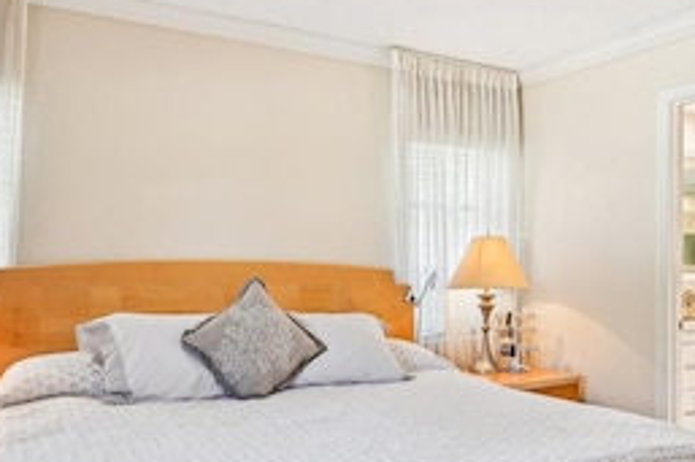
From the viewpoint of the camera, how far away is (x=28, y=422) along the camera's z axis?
2.31m

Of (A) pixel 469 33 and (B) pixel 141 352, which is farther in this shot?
(A) pixel 469 33

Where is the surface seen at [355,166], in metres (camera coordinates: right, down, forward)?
(0.08, -0.35, 3.99)

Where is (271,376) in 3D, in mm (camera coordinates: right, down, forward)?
(-273, 575, 2750)

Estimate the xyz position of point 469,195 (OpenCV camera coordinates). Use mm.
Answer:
(764, -202, 4217)

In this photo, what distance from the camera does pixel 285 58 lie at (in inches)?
151

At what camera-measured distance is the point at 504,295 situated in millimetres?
4318

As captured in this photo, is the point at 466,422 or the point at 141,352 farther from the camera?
the point at 141,352

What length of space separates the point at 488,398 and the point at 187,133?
6.53ft

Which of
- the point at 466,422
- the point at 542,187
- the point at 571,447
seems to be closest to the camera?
the point at 571,447

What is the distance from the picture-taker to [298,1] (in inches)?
134

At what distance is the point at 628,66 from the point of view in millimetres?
3711

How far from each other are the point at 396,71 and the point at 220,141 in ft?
3.49

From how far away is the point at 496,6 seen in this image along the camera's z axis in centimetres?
335

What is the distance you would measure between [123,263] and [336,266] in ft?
3.47

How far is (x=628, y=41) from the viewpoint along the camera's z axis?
3.66m

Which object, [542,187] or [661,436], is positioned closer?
[661,436]

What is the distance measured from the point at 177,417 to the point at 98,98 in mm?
1724

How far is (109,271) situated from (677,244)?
2768mm

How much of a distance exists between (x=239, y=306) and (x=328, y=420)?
91cm

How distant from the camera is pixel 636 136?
364cm

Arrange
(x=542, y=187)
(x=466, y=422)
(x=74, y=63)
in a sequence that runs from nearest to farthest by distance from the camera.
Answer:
1. (x=466, y=422)
2. (x=74, y=63)
3. (x=542, y=187)

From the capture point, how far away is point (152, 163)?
139 inches
